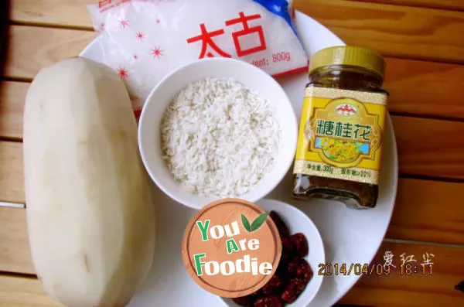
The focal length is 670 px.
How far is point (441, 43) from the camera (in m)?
0.555
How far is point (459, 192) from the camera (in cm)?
53.8
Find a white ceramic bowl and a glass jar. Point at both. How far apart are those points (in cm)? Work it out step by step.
White ceramic bowl: at (182, 83), depth ≈ 49.5 cm
Glass jar: at (341, 128), depth ≈ 45.8 cm
Gap in the image plane ≈ 11.7 cm
Depth gap = 49.5 - 45.8 = 3.7 cm
Total distance = √(gap in the image plane² + depth gap²) = √(11.7² + 3.7²) = 12.3 cm
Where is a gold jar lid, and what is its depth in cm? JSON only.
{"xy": [349, 59], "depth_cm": 45.8}
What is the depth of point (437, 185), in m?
0.538
